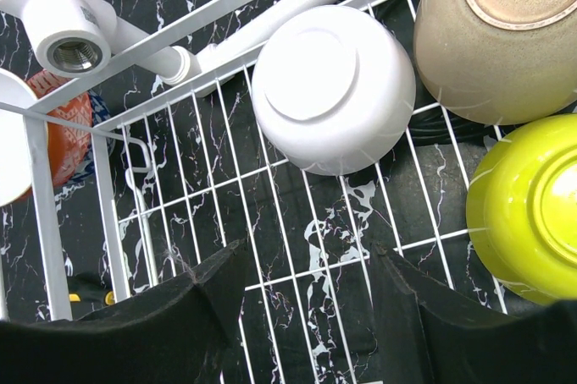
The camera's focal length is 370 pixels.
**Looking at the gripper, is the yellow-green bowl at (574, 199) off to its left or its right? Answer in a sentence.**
For alignment with the yellow-green bowl at (574, 199), the direction of travel is right.

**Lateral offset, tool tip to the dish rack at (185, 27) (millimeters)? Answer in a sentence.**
For the fingers to line up with the dish rack at (185, 27), the hand should shift 79mm to the left.

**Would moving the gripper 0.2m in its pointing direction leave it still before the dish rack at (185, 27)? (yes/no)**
No.

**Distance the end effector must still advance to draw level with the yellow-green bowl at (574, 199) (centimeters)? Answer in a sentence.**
Measured along the approach axis, the fingertips are short of the yellow-green bowl at (574, 199) by 2.4cm.

